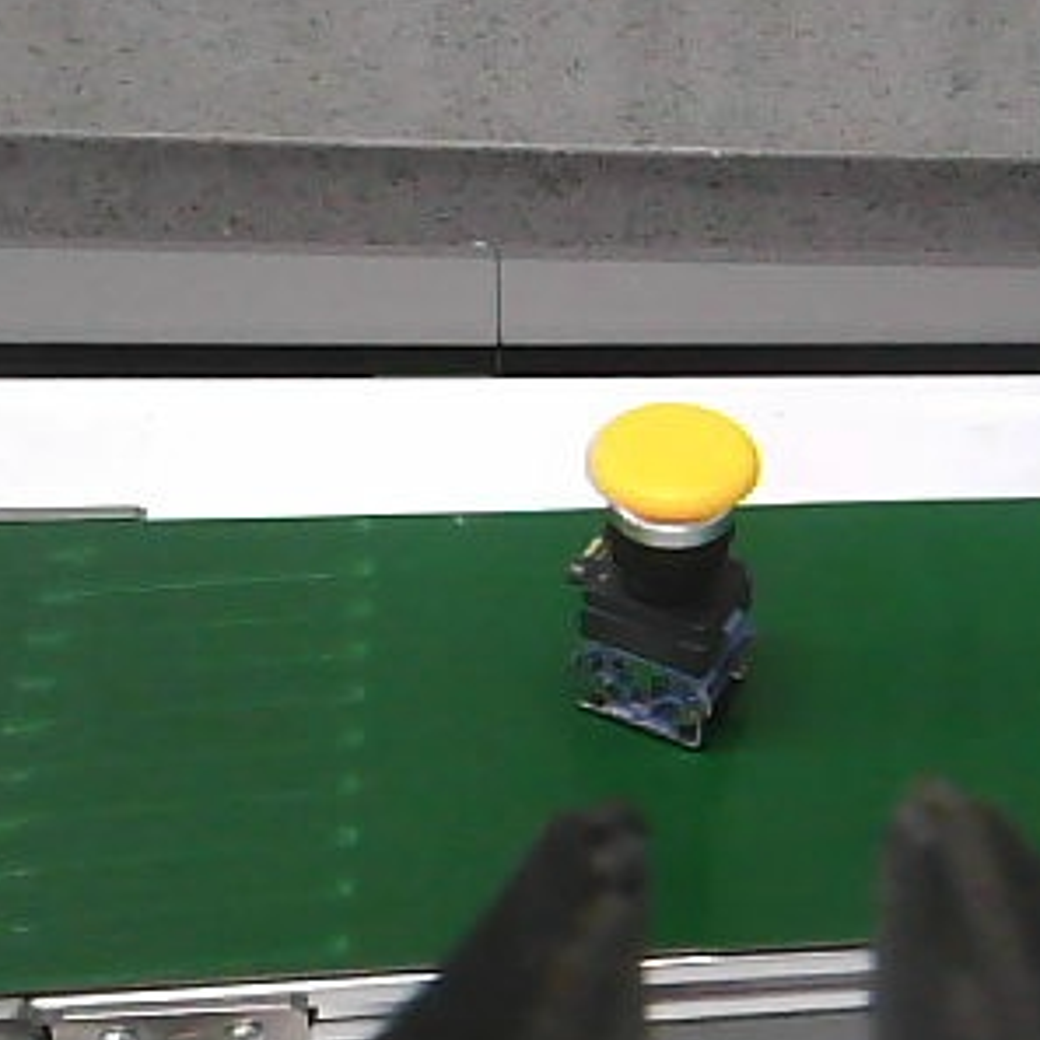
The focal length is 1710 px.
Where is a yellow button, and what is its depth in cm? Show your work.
Pixel: (667, 460)
Endpoints: (590, 463), (758, 463)
Apparent size = 758 − 590 = 168 px
True size ≈ 3.6 cm
Distance from the camera = focal length × true size ÷ apparent size = 1710 × 3.6 ÷ 168 = 36.6 cm
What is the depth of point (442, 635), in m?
0.429
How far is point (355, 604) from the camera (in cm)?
43.6
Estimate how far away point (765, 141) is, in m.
0.587
